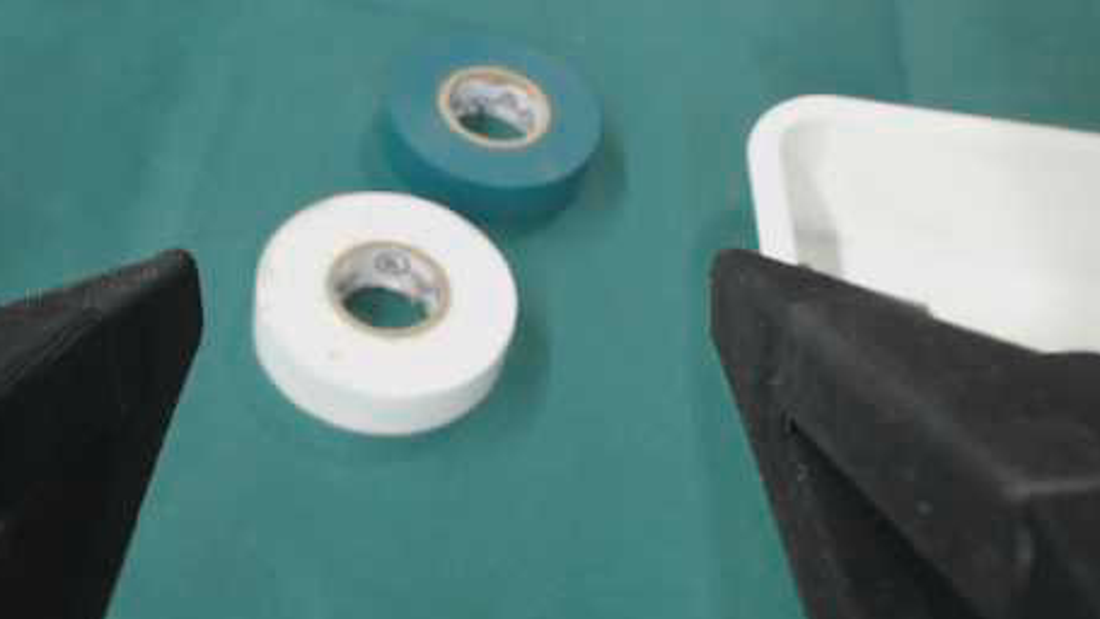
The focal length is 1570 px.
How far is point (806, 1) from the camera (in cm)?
59.4
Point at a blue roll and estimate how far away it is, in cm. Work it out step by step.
Location: (491, 119)
Edge pixels: (388, 88), (586, 167)
Size in the image = √((586 − 388)² + (167 − 88)²) = 213 px
Actual size ≈ 6.8 cm
Depth = focal length × actual size ÷ size in the image = 1570 × 6.8 ÷ 213 = 50.1 cm
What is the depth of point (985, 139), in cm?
50.0
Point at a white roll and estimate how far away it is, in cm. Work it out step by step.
Location: (378, 380)
Edge pixels: (255, 314), (516, 314)
Size in the image = 516 − 255 = 261 px
Actual size ≈ 7.3 cm
Depth = focal length × actual size ÷ size in the image = 1570 × 7.3 ÷ 261 = 43.9 cm
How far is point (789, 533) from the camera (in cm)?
13.4
